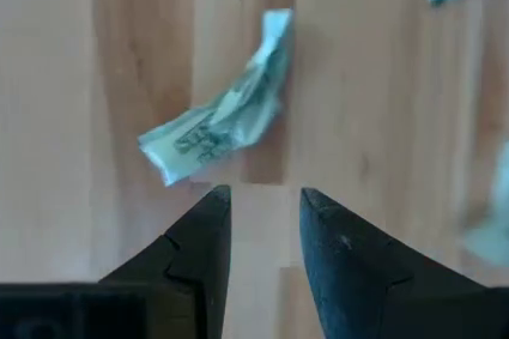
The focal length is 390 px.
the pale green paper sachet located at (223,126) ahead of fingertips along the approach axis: 0.064 m.
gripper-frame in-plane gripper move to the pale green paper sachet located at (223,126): 0.015 m left; 0.004 m up.
